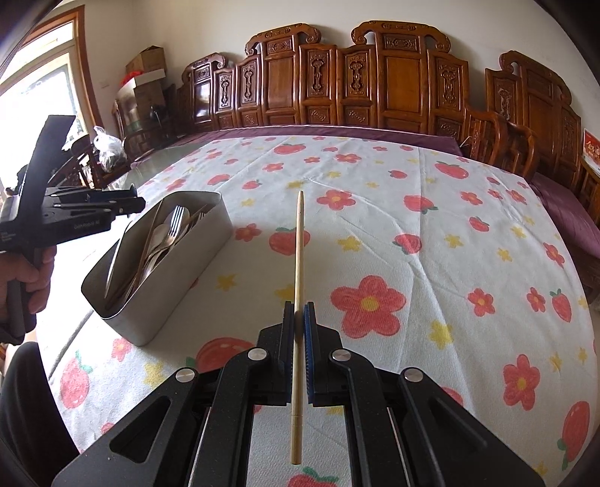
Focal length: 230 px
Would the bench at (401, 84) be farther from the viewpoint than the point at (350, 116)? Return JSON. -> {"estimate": false}
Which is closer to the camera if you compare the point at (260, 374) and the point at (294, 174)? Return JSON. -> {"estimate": "point at (260, 374)"}
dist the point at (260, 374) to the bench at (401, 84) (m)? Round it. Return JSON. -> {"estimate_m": 1.27}
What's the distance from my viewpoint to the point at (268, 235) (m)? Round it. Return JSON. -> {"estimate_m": 0.29}
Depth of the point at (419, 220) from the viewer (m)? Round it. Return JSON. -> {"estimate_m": 0.28}
